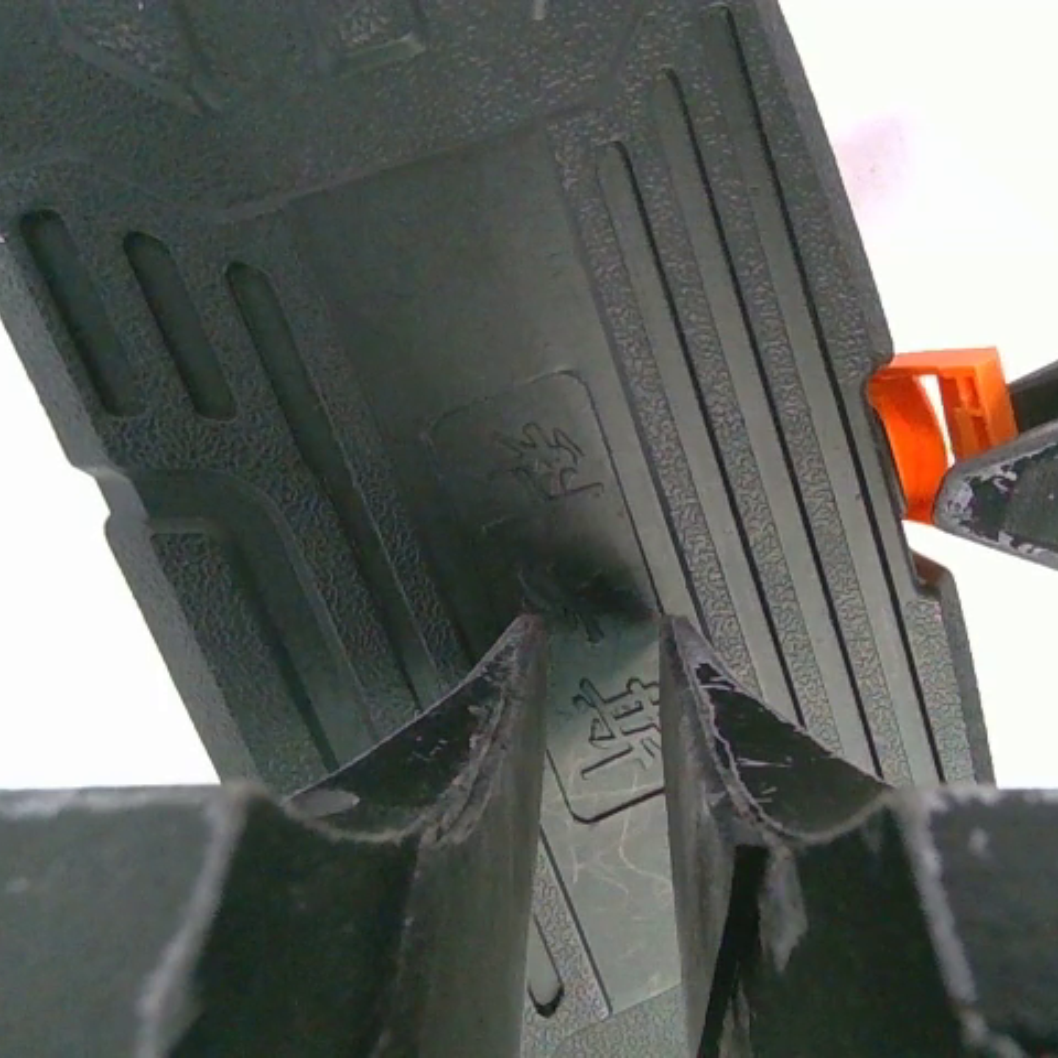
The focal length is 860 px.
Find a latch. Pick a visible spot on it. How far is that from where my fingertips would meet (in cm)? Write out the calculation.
Where the fingertips would meet: pixel (602, 638), depth ≈ 14.9 cm
Latch: pixel (922, 430), depth ≈ 15.5 cm
Forward = object depth - fingertip depth = 15.5 - 14.9 = 0.6 cm
Right of the fingertips ≈ 5.8 cm
Down from the fingertips ≈ -3.7 cm
Straight-line distance = √(forward² + right² + down²) = √(0.6² + 5.8² + (-3.7)²) = 6.9 cm
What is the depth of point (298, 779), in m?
0.138
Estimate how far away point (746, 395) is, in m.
0.144
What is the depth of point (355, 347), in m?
0.130
